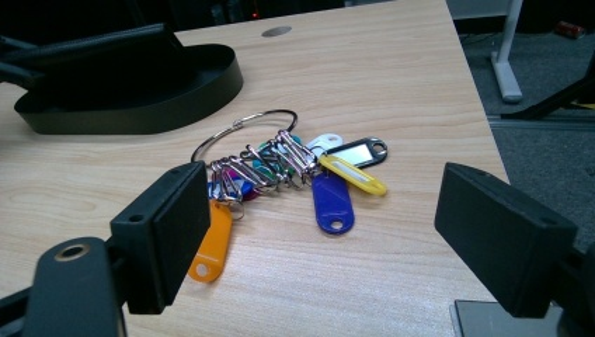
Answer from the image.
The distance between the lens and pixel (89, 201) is 9 in.
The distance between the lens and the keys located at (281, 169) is 8 in.
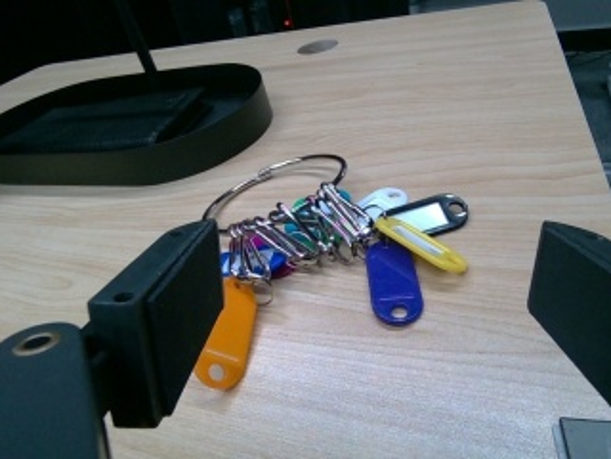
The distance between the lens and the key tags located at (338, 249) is 8 in.
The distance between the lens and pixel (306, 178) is 11 in.
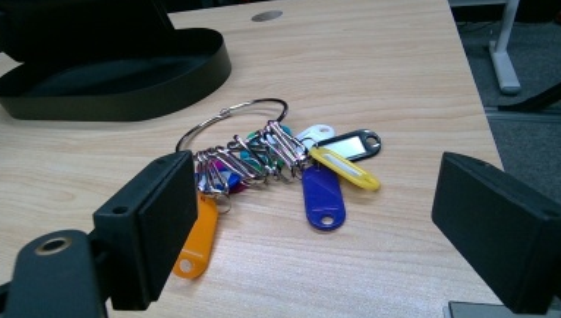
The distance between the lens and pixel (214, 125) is 11 in.
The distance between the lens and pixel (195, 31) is 15 in.
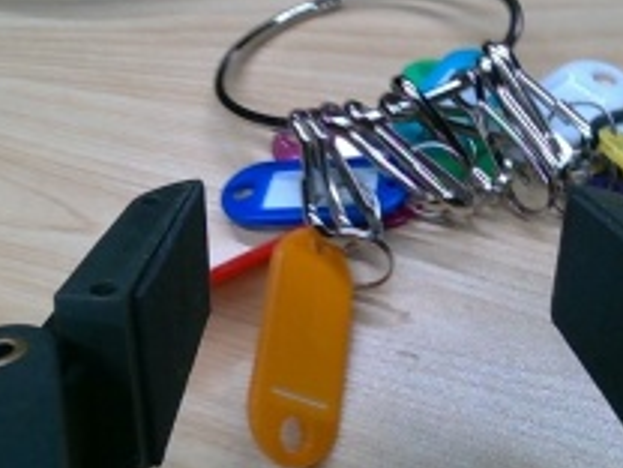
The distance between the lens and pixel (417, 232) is 6 in.
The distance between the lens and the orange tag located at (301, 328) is 5 in.
